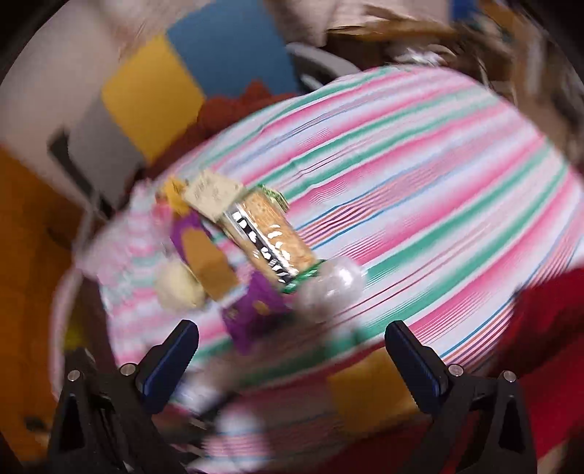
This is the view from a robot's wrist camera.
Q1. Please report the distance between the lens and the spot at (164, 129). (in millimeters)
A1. 724 mm.

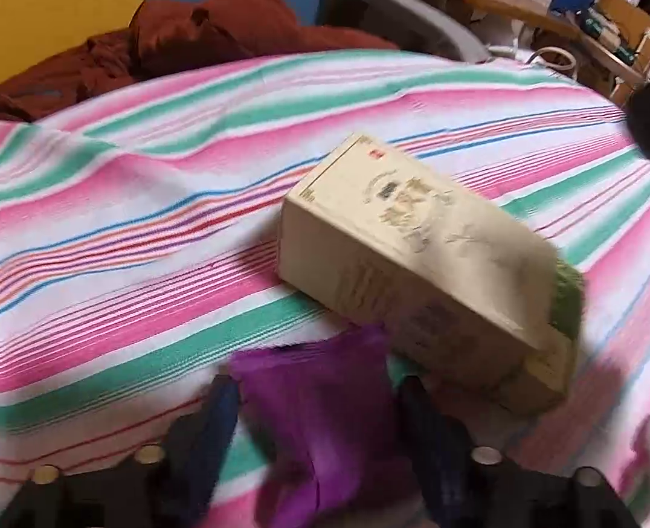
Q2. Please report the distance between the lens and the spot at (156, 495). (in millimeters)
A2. 61 mm.

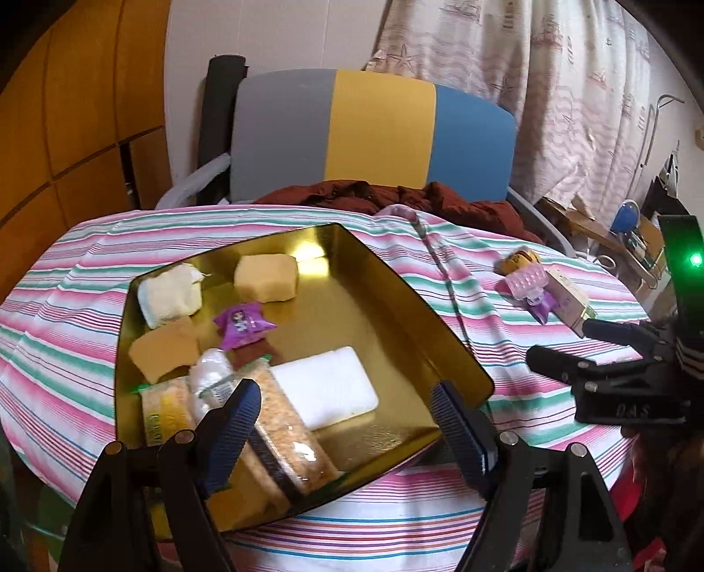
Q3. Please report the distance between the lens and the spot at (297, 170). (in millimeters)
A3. 899 mm.

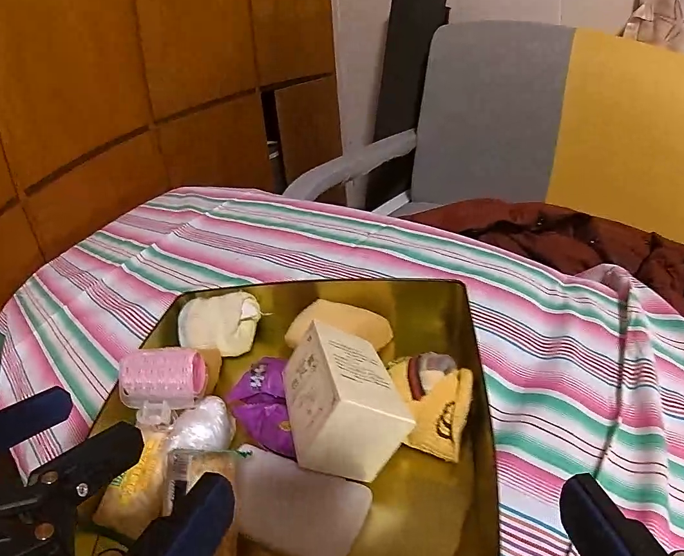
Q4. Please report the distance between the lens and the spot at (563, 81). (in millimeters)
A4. 739 mm.

